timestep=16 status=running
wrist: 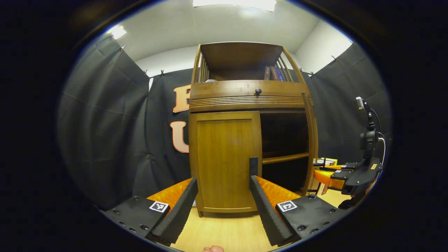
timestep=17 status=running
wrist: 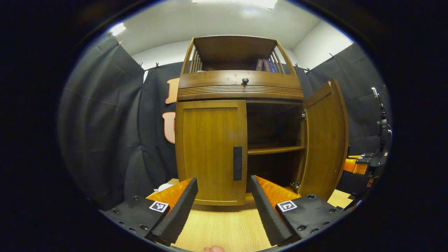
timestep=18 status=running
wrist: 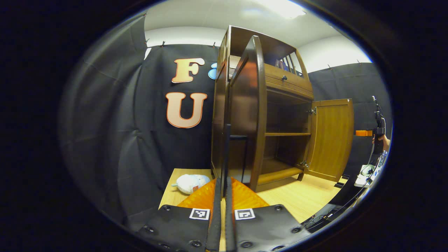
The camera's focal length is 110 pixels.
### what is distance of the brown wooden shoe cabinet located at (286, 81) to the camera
46.8cm

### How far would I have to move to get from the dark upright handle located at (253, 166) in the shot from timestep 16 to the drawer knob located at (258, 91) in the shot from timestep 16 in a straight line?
32.4cm

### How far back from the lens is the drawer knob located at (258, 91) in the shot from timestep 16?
41.0cm

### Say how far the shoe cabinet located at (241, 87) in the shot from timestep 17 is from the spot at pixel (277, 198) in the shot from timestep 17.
43.3cm

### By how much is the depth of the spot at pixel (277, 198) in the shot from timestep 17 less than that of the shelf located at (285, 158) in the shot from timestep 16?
30.0cm

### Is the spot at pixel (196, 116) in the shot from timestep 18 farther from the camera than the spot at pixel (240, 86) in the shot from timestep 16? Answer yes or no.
yes

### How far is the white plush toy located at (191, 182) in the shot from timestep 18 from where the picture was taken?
46.4cm

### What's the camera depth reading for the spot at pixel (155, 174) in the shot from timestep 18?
76.9cm

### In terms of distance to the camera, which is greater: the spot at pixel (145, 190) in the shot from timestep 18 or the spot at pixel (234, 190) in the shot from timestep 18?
the spot at pixel (145, 190) in the shot from timestep 18

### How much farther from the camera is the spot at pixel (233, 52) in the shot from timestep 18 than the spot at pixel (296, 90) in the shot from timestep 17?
37.8cm

